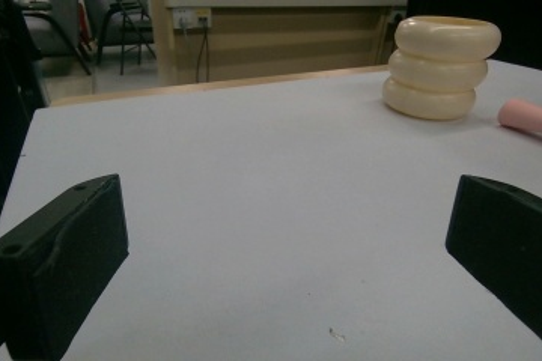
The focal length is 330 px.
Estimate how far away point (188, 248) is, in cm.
19.6
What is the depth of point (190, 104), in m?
0.405
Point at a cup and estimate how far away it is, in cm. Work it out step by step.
Position in the image: (443, 68)
Edge pixels: (391, 55), (485, 77)
Apparent size = sqrt((485 - 391)^2 + (77 - 55)^2) = 97 px
True size ≈ 10.1 cm
Distance from the camera = focal length * true size / apparent size = 330 * 10.1 / 97 = 34.4 cm
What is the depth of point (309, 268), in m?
0.185
